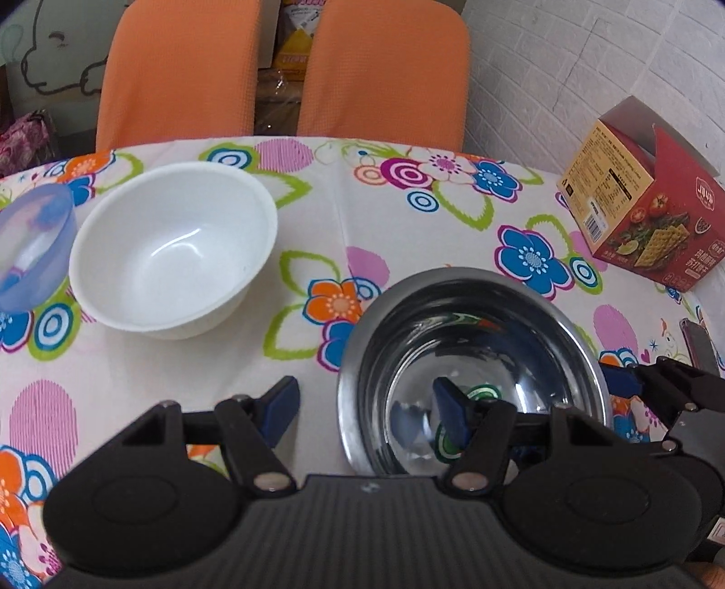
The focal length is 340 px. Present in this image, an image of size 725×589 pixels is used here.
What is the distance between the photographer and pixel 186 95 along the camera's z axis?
19.35 inches

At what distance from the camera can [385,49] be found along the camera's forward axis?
21.87 inches

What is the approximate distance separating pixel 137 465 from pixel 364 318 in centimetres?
10.2

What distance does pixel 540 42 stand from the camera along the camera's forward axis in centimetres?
53.6

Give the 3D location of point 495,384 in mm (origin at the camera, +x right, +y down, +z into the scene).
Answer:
(66, 45, 172)

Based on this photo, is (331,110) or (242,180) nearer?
(242,180)

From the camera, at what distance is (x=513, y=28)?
60.4 cm

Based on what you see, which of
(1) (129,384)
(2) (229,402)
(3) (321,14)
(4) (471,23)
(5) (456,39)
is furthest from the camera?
(4) (471,23)

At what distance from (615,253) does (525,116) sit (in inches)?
21.38

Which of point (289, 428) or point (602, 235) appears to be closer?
point (289, 428)

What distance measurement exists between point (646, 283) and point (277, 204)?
1.298ft

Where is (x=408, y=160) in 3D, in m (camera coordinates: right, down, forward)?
(0.032, -0.134, 0.300)

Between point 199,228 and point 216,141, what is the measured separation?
0.432 feet

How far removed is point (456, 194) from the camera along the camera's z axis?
0.937 ft

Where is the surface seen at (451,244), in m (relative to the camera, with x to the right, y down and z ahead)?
(0.058, -0.042, 0.246)

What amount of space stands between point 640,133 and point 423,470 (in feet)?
1.266

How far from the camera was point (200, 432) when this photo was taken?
0.083 m

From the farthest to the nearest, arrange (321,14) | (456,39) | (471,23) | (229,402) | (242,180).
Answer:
1. (471,23)
2. (456,39)
3. (321,14)
4. (242,180)
5. (229,402)

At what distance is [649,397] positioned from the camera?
13.8 cm

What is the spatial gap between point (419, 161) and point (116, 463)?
32.1 centimetres

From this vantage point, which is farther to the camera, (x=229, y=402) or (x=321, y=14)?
(x=321, y=14)

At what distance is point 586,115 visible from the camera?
48.2 centimetres

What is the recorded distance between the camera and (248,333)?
0.171 m
